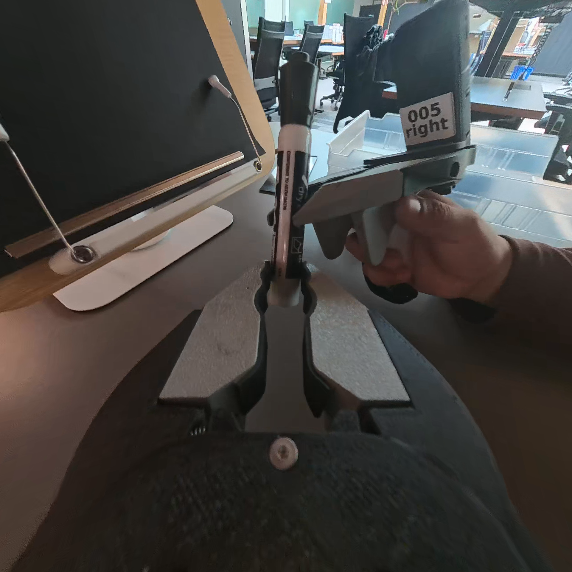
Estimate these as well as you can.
range to the black cap near (298, 94): 11.2 cm.
extra depth of the point at (337, 104) over the point at (520, 132): 382.0 cm.
deeper of the point at (304, 106) and the point at (54, 280): The point at (54, 280).
